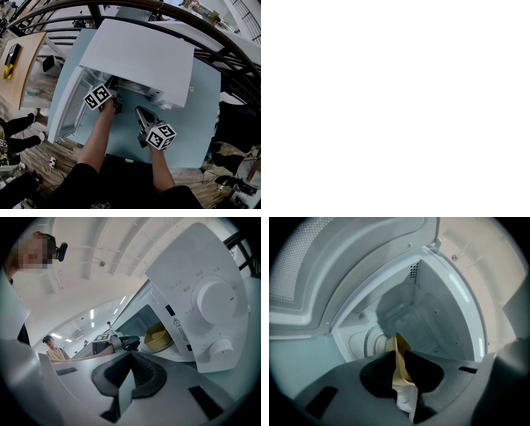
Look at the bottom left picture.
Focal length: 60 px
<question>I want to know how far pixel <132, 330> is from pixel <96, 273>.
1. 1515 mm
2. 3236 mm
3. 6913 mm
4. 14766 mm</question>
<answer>2.</answer>
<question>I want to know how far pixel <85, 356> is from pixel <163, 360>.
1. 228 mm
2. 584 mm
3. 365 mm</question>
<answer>3.</answer>
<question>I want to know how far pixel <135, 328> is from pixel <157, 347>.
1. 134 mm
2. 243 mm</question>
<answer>2.</answer>
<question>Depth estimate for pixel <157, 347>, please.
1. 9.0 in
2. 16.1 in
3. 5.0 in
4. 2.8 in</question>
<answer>1.</answer>
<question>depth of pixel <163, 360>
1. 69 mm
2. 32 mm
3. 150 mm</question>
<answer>1.</answer>
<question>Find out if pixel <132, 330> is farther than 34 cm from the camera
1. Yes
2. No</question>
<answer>1.</answer>
